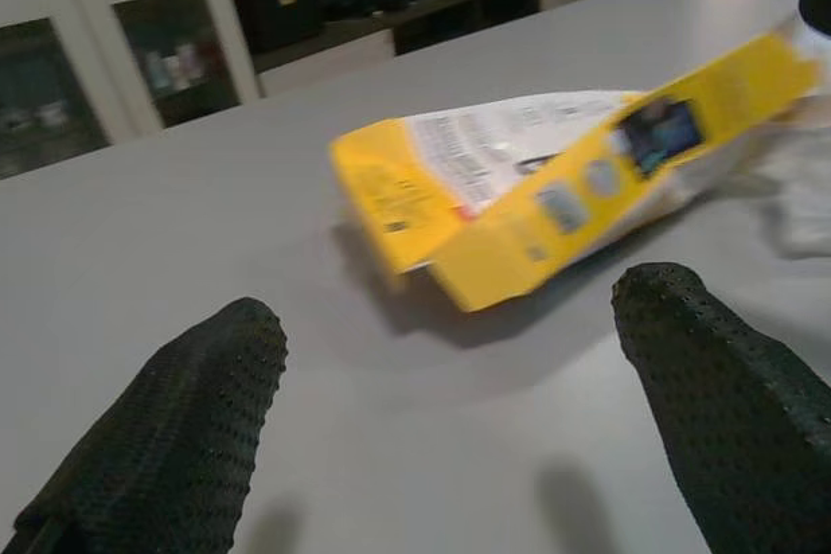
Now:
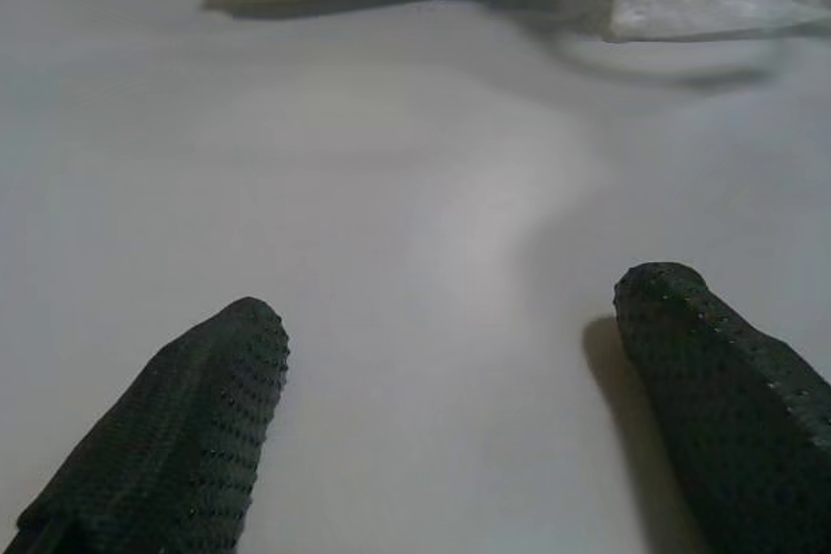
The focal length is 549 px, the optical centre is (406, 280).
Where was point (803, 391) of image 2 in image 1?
on the gripper
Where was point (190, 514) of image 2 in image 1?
on the gripper
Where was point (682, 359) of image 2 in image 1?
on the gripper
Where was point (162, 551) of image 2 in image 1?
on the gripper
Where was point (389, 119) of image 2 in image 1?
[591, 374]
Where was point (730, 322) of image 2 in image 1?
on the gripper
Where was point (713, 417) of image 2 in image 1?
on the gripper
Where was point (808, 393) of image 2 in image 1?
on the gripper
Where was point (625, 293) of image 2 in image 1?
on the gripper
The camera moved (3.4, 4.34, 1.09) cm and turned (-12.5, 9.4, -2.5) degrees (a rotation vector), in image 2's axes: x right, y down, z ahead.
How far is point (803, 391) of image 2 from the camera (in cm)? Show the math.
In image 1: it moves with the camera, so can't triangulate
Estimated depth ≈ 6.1 cm
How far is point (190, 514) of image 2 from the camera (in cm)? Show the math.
In image 1: it moves with the camera, so can't triangulate
Estimated depth ≈ 6.3 cm
